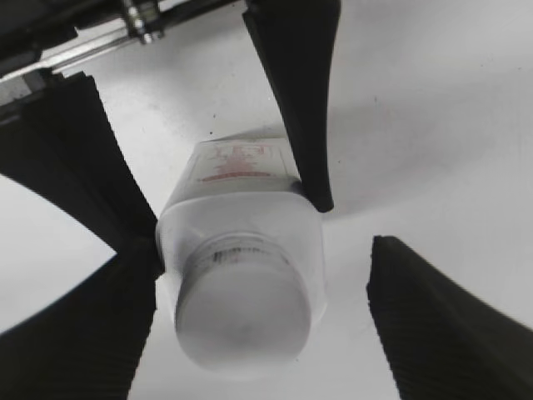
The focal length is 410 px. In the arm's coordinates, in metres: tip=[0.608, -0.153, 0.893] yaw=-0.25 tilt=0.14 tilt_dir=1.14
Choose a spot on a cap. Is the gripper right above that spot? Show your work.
Cap: at (241, 321)
Going straight down, the gripper lands at: (264, 270)
Error right in the picture ≈ -0.006 m
Error up in the picture ≈ -0.008 m
Picture right, in the arm's axes = (cos(yaw), sin(yaw)) = (cos(-0.25), sin(-0.25)) = (0.969, -0.247)
Picture up, in the arm's axes = (-sin(yaw), cos(yaw)) = (0.247, 0.969)
Move = error right · picture right + error up · picture up = -0.006 · (0.969, -0.247) + (-0.008) · (0.247, 0.969) = (-0.008, -0.006) m
Goal = tip + move = (0.608, -0.153) + (-0.008, -0.006) = (0.600, -0.159) m
Length of the move = √((-0.008)² + (-0.006)²) = 0.010 m
Lined up (within 0.02 m)? 0.010 < 0.02, so yes
